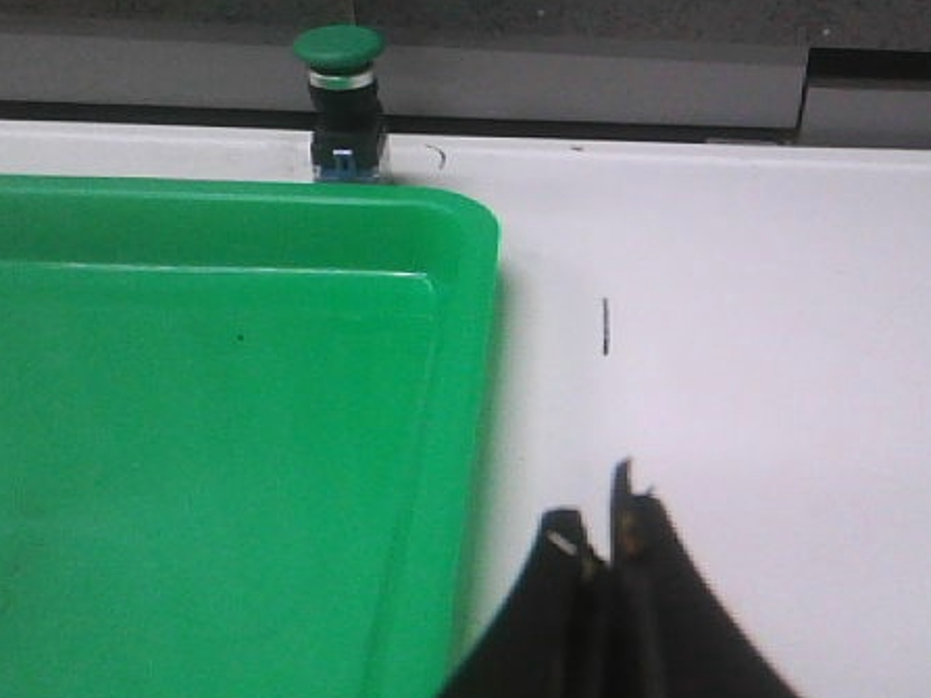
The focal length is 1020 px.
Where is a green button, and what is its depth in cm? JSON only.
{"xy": [332, 46], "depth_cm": 43.1}
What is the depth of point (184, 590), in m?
0.283
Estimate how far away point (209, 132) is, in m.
0.526
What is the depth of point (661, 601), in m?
0.089
